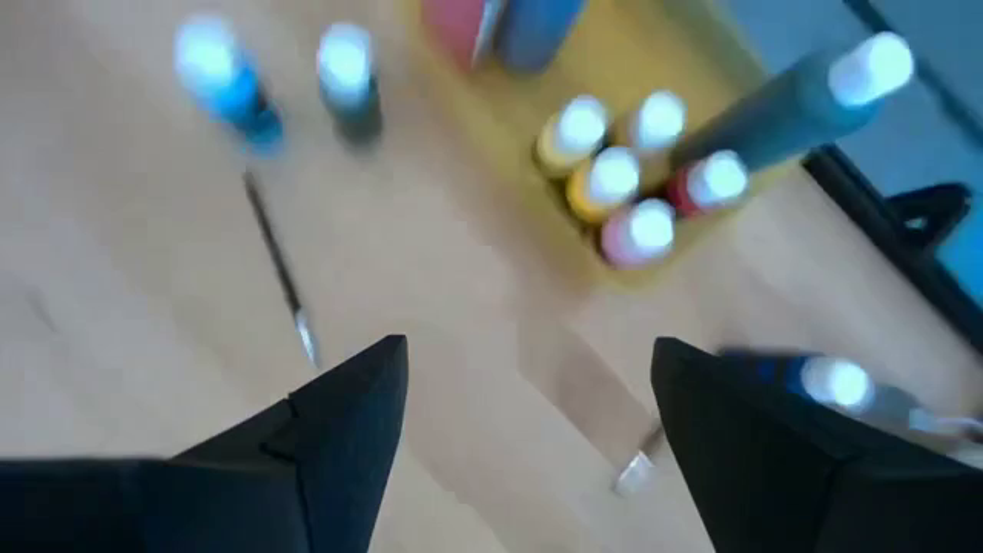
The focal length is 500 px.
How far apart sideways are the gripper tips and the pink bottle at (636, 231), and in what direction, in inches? 2.8 to the right
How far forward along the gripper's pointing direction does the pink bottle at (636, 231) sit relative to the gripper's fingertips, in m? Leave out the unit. 0.171
